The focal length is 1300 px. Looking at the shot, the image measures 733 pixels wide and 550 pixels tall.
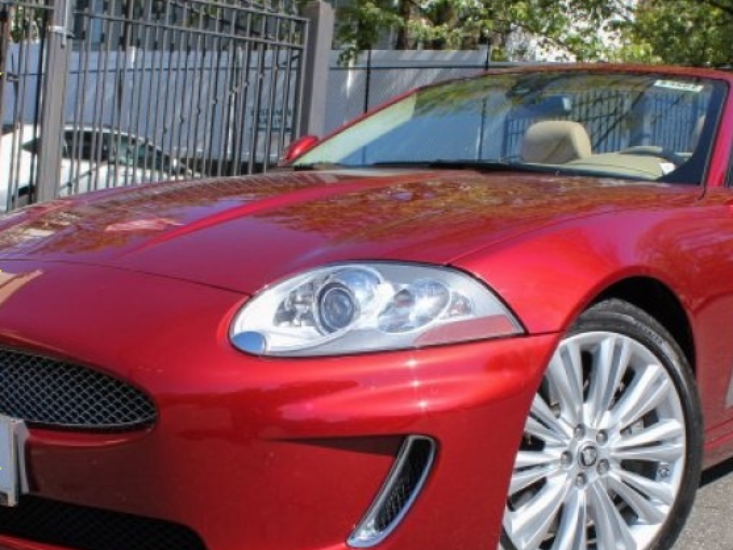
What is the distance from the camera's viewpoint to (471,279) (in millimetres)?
2834

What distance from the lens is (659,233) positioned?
339cm

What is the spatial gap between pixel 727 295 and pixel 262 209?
4.35 ft

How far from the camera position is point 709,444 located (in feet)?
12.0

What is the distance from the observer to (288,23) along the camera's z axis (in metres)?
8.84

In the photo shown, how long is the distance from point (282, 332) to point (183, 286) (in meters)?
0.27

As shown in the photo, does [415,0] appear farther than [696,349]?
Yes

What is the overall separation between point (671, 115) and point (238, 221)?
171cm

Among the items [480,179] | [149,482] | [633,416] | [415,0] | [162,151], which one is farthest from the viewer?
[415,0]

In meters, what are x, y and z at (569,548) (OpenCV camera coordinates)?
(0.48, 0.65, 3.05)

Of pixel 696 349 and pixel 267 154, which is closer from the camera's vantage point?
pixel 696 349

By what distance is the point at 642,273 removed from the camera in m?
3.24

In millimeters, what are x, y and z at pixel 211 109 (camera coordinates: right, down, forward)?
(-973, -1035, 8194)

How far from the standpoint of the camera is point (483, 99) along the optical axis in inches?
180

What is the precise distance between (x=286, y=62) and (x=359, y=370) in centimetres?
644

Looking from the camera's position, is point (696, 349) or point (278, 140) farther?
point (278, 140)

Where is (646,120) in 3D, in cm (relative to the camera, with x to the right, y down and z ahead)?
(91, -50, 422)

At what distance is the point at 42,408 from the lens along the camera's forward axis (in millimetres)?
2799

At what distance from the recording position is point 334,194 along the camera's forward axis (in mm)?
3543

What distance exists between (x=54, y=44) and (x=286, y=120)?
2.58 m

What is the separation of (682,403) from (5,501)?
65.9 inches

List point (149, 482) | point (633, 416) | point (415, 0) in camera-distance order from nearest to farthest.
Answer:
point (149, 482)
point (633, 416)
point (415, 0)

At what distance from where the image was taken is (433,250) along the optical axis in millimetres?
2895
